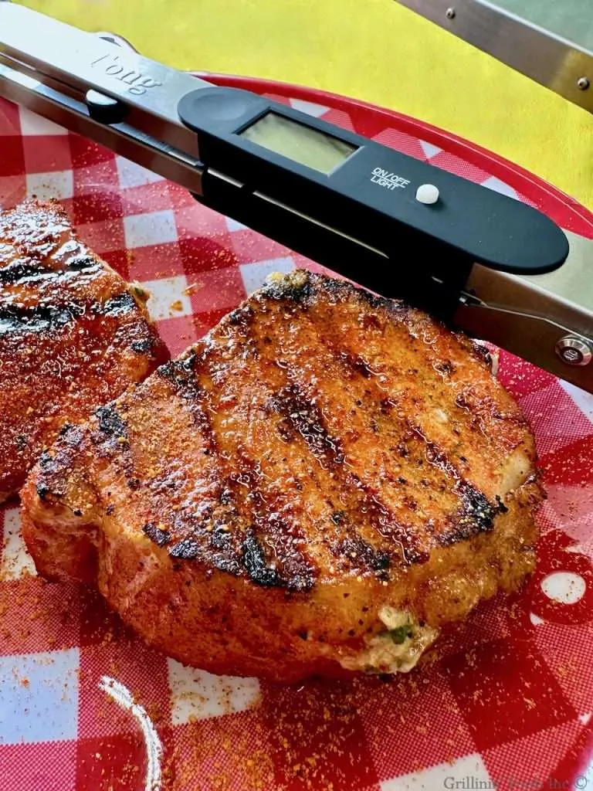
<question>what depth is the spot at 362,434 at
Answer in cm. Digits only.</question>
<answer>24.2</answer>
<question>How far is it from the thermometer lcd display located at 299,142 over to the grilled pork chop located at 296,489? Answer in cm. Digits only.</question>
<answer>8.7</answer>
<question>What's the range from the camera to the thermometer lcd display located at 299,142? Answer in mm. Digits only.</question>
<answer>264</answer>
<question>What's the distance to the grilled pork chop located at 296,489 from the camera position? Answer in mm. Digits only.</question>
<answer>233</answer>
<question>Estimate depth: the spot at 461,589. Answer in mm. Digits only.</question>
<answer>231</answer>
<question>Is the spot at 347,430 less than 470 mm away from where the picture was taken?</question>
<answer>yep</answer>
